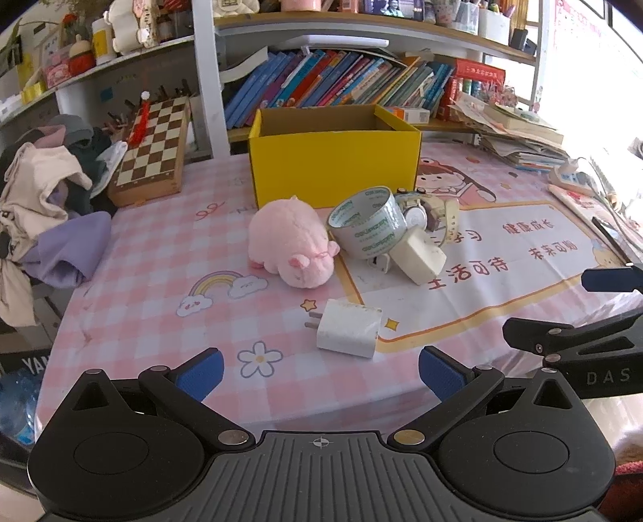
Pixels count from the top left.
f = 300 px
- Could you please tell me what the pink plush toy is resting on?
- The pink plush toy is on the pink checked tablecloth.
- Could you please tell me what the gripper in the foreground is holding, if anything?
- The gripper in the foreground isn't holding anything.
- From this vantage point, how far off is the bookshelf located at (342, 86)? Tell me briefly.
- About 25.6 in.
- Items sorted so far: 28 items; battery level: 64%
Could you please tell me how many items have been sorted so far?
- 28 items
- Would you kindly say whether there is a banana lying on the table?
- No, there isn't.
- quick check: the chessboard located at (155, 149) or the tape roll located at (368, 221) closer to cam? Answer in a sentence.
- The closer one is the tape roll.
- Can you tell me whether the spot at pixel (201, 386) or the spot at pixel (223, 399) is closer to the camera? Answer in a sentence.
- The spot at pixel (201, 386) is in front.
